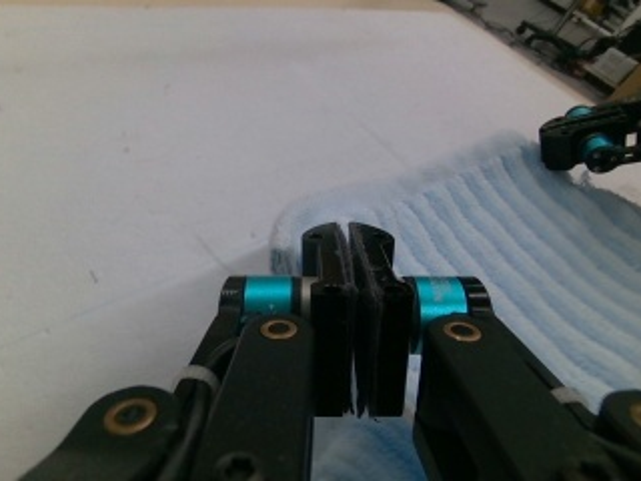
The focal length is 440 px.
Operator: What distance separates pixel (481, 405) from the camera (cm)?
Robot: 5.8
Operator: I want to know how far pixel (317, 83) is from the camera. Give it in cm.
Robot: 30.3
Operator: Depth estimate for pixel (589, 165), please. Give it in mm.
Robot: 238
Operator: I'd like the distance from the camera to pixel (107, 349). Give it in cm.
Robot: 13.4
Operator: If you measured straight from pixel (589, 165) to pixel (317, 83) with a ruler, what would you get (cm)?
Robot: 17.4
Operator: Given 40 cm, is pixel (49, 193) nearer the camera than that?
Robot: Yes.
